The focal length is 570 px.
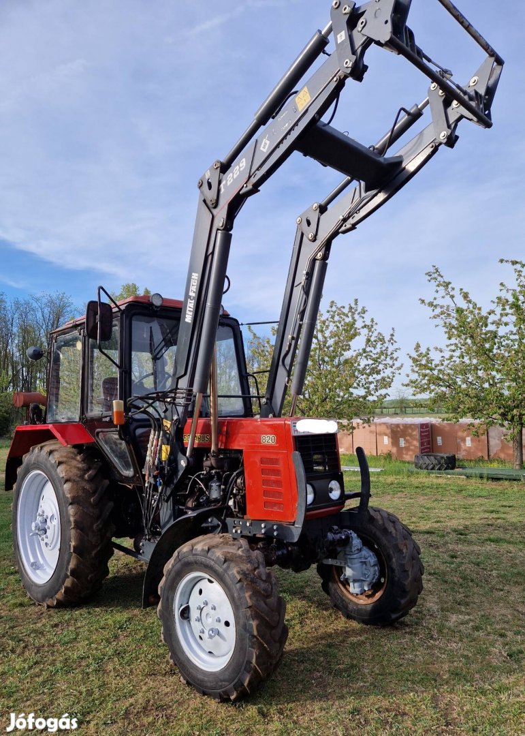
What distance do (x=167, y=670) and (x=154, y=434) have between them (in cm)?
163

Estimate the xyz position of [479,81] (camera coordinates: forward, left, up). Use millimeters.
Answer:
(3777, -1448, 1909)

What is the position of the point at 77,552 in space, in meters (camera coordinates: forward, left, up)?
(4.52, 1.48, -1.47)

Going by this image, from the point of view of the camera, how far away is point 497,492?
10.8 meters

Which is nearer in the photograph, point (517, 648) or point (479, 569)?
point (517, 648)

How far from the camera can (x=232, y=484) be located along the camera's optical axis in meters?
4.03

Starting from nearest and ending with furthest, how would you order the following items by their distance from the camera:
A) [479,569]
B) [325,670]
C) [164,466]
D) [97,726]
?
[97,726], [325,670], [164,466], [479,569]

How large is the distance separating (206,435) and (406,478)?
30.8 feet

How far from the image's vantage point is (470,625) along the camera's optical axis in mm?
4277

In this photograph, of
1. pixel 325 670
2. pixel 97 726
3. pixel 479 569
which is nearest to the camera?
pixel 97 726

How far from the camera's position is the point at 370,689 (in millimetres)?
3307

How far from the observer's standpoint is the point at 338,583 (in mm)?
4555

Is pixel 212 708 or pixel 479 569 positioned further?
pixel 479 569

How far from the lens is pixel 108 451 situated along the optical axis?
15.9 ft

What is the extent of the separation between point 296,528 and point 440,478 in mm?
9996

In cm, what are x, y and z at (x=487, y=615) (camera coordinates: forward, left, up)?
(450, -179, -196)

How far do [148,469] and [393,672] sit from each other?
2181 mm

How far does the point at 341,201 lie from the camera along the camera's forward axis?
464 centimetres

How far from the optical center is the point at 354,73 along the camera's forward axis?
3.33 m

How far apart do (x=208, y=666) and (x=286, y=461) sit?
131cm

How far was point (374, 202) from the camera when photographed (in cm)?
435

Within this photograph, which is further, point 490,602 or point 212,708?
point 490,602

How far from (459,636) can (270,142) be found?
3697 mm
